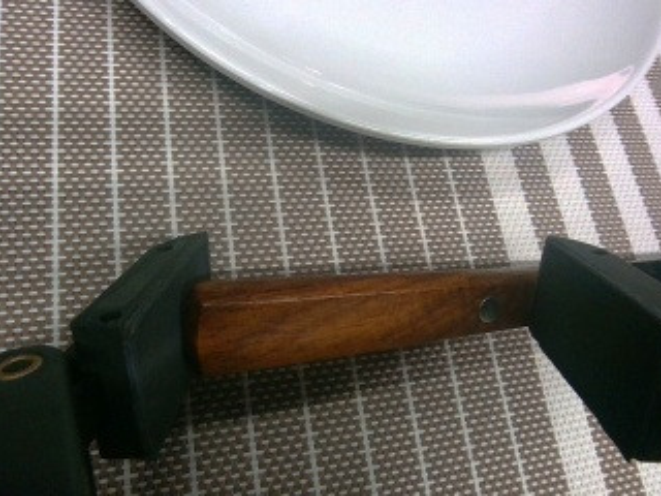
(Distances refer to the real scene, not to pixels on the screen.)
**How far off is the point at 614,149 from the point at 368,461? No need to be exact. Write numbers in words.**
Thirteen centimetres.

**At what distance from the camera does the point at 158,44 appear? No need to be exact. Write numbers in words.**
Twelve centimetres.

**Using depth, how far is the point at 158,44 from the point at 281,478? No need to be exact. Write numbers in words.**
Eleven centimetres.

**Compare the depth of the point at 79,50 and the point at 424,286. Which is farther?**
The point at 79,50.

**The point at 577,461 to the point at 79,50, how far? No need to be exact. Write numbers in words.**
Seventeen centimetres.

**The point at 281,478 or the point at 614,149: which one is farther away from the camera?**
The point at 614,149.

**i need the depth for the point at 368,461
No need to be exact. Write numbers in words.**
Ten centimetres.

